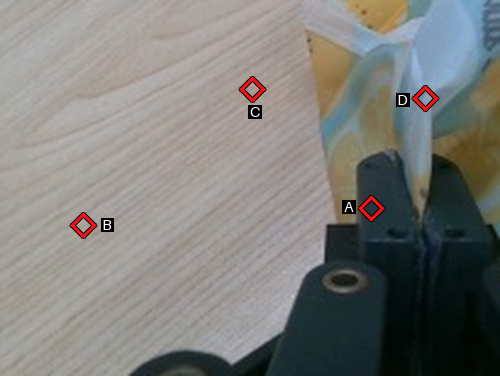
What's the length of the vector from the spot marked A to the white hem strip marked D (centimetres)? 2.1 cm
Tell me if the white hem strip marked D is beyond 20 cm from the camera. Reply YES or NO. NO
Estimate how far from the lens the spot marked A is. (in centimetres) 8.4 cm
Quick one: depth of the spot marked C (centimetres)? 15.5 cm
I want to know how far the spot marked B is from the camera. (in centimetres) 15.8 cm
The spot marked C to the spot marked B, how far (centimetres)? 6.0 cm
